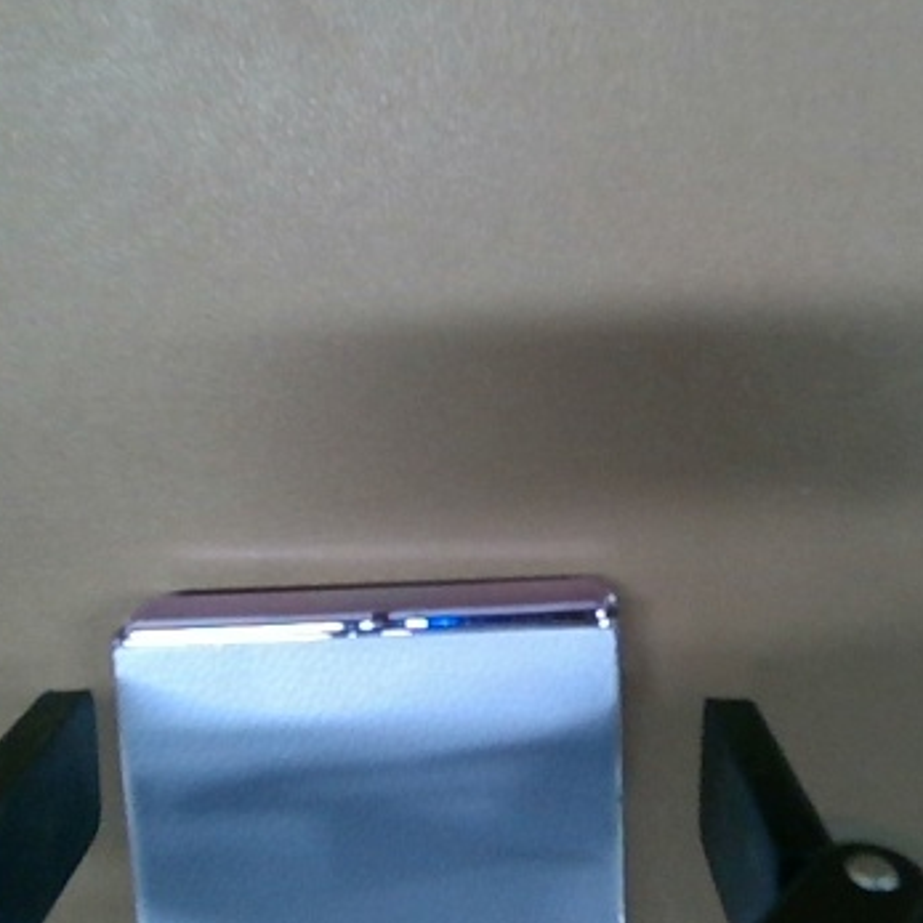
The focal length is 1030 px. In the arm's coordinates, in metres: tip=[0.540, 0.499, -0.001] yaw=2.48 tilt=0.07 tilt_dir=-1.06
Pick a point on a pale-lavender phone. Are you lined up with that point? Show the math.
Pale-lavender phone: at (371, 775)
Going straight down, the gripper lands at: (409, 724)
Error right in the image: about -0.005 m
Error up in the image: about -0.003 m
Image right, in the arm's axes = (cos(yaw), sin(yaw)) = (cos(2.48), sin(2.48)) = (-0.789, 0.614)
Image up, in the arm's axes = (-sin(yaw), cos(yaw)) = (-0.614, -0.789)
Move = error right * image right + error up * image up = -0.005 * (-0.789, 0.614) + (-0.003) * (-0.614, -0.789) = (0.006, -0.001) m
Target = tip + move = (0.540, 0.499) + (0.006, -0.001) = (0.546, 0.498) m
Distance to move = sqrt(0.006^2 + (-0.001)^2) = 0.006 m
Lined up (within 0.02 m)? 0.006 < 0.02, so yes
